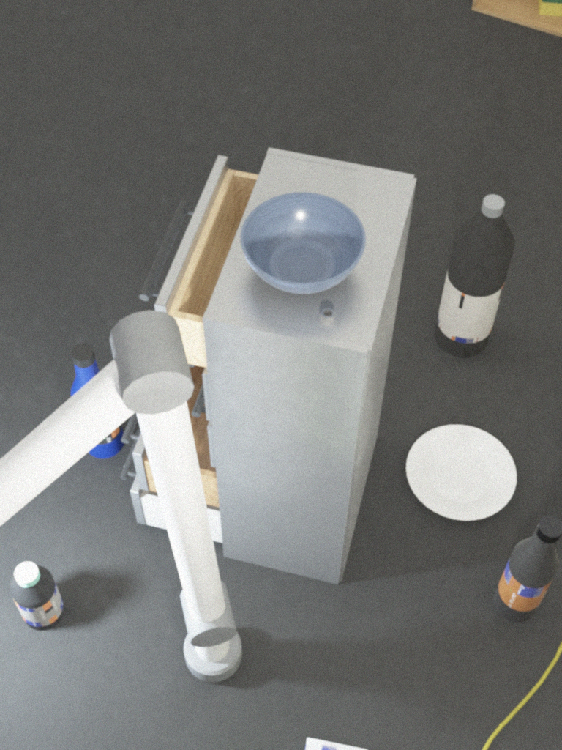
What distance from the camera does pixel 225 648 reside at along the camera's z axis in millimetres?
1358

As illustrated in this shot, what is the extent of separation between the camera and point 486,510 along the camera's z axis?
1.524 metres

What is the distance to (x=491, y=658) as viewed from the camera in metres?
1.412

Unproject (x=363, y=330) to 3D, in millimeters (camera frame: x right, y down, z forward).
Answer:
(82, -44, 1040)

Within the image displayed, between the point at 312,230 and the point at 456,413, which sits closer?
the point at 312,230

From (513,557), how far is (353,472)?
0.274 meters

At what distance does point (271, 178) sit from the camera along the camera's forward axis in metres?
1.161

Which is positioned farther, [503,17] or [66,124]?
[503,17]

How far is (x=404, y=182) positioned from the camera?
1.158m

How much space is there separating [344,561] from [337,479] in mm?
235

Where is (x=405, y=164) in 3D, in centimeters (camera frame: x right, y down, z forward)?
(23.3, -39.3, 195.6)

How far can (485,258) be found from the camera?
1506 mm

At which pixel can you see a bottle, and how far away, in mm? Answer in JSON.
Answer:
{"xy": [475, 280], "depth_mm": 1544}

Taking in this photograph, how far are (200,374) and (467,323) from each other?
42.6 centimetres

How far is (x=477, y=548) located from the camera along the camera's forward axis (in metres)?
1.505

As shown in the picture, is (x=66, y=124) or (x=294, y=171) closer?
(x=294, y=171)

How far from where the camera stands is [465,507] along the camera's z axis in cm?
153.1

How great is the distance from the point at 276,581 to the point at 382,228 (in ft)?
1.908
